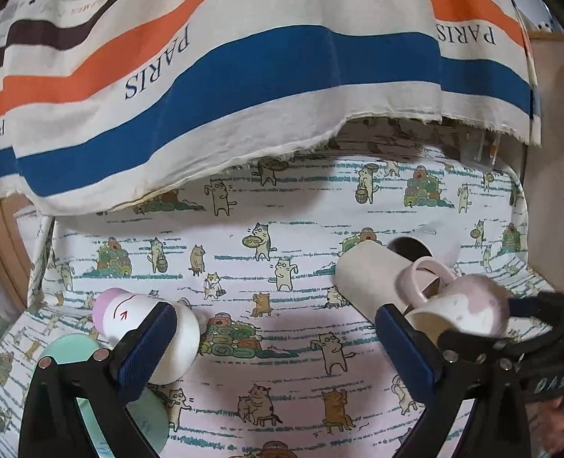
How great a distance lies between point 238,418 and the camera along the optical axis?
0.475 ft

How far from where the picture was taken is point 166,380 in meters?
0.163

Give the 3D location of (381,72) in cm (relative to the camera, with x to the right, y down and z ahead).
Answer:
(11.8, -18.4, 21.5)

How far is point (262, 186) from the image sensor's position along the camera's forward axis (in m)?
0.300

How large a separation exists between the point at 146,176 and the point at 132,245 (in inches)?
6.27

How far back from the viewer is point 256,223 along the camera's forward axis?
1.050ft

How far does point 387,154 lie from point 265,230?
0.224m

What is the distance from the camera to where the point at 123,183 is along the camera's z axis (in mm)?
217

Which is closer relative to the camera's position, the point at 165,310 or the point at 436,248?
the point at 165,310

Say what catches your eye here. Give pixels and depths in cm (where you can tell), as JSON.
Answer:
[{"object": "mint green lid", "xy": [67, 352]}, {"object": "striped cloth printed PARIS", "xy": [236, 79], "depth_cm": 16.1}]

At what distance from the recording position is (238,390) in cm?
17.1

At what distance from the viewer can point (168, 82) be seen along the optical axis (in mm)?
187

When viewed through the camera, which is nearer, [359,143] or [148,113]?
[148,113]

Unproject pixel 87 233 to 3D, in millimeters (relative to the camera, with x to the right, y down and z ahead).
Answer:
(-324, 5, 298)

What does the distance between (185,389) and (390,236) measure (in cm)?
33.2

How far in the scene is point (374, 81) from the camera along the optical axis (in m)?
0.225

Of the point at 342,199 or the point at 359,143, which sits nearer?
the point at 342,199

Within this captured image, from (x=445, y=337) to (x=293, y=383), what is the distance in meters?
0.133
